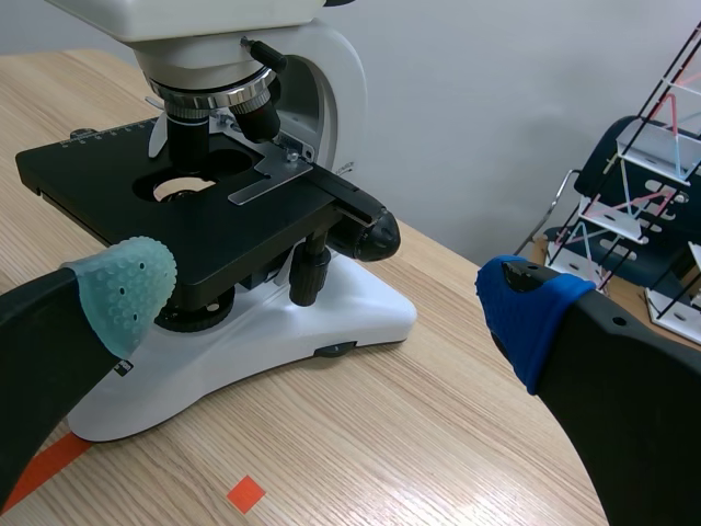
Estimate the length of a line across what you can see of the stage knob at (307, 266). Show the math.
Physical size: about 2.6 cm
Edges: (292, 263), (327, 272)
Size in pixels = sqrt((327 - 292)^2 + (272 - 263)^2) = 36 px
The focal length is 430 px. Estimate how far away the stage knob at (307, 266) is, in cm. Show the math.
Depth = focal length * physical size / size in pixels = 430 * 2.6 / 36 = 31.1 cm
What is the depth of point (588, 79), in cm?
110.5
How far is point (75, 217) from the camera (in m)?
0.217
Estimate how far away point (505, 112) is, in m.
1.191
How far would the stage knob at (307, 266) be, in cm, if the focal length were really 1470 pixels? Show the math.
Depth = focal length * physical size / size in pixels = 1470 * 2.6 / 36 = 106.2 cm
